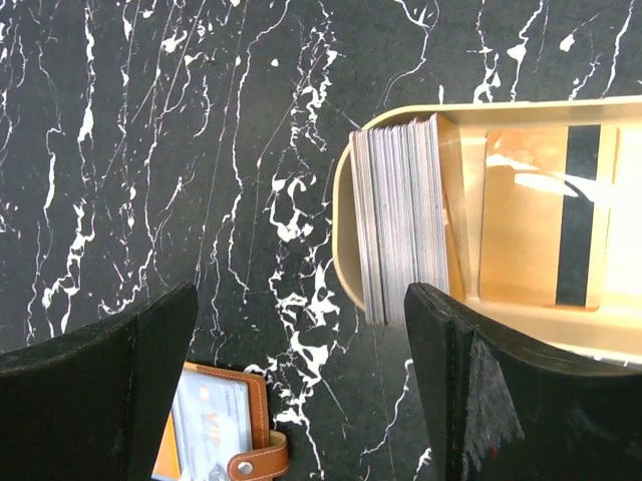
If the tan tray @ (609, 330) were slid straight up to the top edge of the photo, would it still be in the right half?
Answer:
Yes.
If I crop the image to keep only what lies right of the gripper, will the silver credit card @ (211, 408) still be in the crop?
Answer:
No.
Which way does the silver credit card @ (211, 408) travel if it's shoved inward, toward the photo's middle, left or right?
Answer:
Right.
